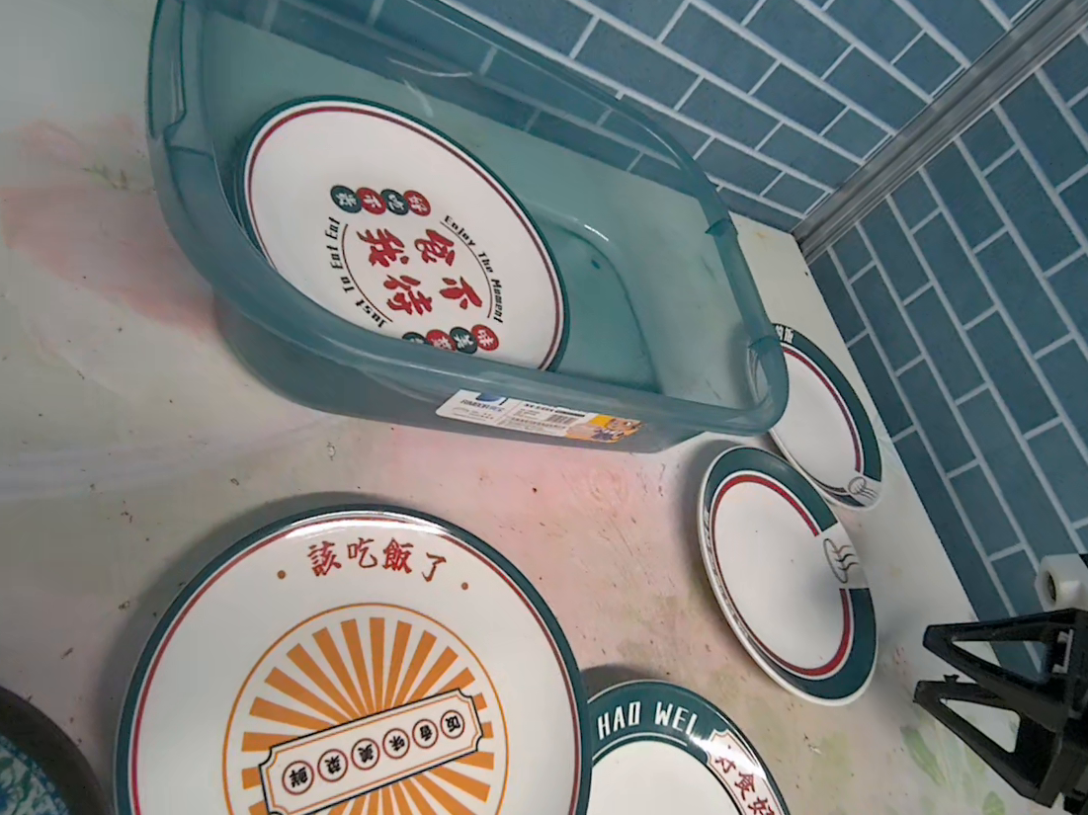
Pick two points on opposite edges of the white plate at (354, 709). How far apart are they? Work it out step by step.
True size ≈ 17.9 cm
Edge pixels: (119, 787), (583, 741)
Apparent size = √((583 - 119)² + (787 - 741)²) = 466 px
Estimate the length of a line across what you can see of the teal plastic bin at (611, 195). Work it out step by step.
True size ≈ 35.3 cm
Edge pixels: (148, 85), (778, 415)
Apparent size = √((778 - 148)² + (415 - 85)²) = 711 px
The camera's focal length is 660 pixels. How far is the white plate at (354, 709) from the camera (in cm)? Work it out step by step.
Distance = focal length · true size / apparent size = 660 · 17.9 / 466 = 25.4 cm
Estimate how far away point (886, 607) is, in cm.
56.2
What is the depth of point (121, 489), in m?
0.263
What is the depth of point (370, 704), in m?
0.280
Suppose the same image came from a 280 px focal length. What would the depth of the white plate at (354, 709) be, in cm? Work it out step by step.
Distance = focal length · true size / apparent size = 280 · 17.9 / 466 = 10.8 cm
